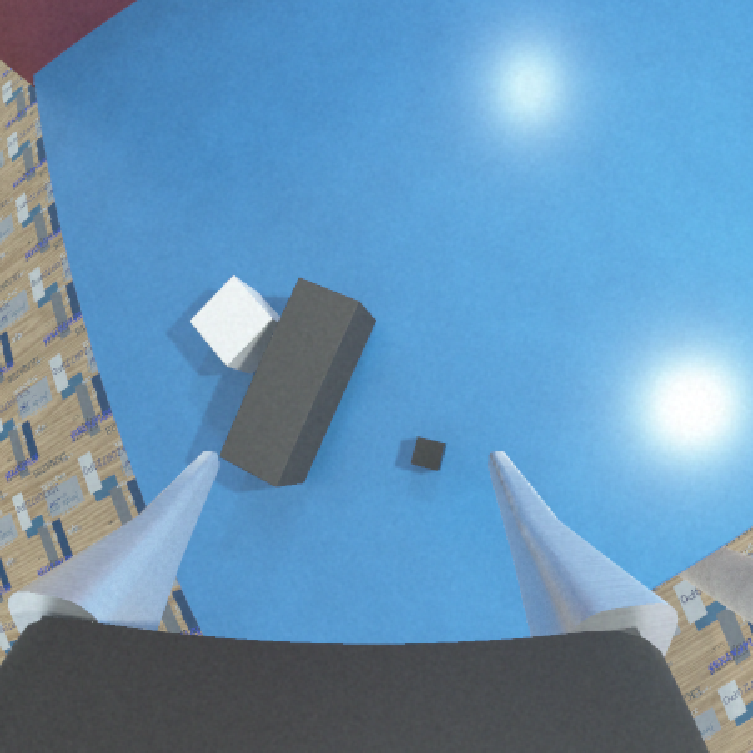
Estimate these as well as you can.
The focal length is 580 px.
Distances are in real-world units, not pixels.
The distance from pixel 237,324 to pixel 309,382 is 7.2 cm.
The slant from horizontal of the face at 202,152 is 0°.
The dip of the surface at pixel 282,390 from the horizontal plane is 0°.
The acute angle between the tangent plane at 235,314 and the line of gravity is 90°.
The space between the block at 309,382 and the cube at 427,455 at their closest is 6.4 cm.
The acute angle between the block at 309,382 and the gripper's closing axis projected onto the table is 65°.
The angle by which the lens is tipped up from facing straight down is 13°.
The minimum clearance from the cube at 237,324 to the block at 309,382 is 1.0 cm.
